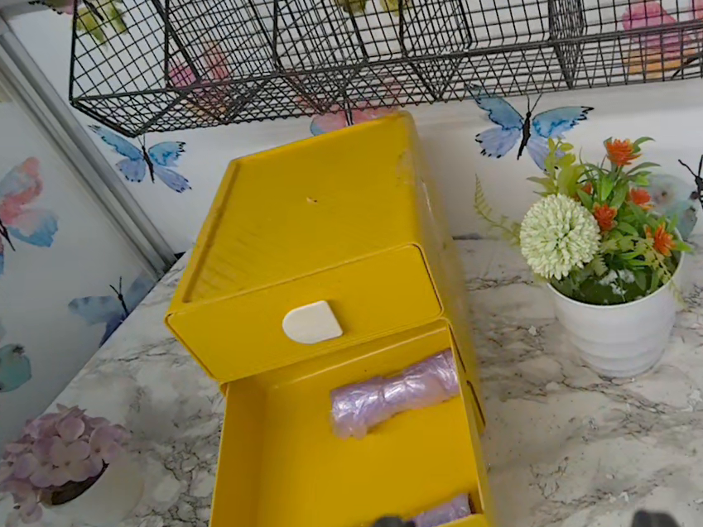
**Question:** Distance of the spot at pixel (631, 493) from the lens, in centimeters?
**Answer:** That's 42.3 centimeters.

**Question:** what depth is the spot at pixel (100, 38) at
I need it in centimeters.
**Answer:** Depth: 74.1 centimeters.

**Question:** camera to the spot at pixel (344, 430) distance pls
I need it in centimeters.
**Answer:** About 46.0 centimeters.

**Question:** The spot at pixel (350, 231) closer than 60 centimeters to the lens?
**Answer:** Yes.

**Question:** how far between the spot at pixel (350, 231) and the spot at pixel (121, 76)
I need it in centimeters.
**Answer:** Looks like 47.0 centimeters.

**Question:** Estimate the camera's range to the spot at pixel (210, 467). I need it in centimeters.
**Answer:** Roughly 64.1 centimeters from the viewpoint.

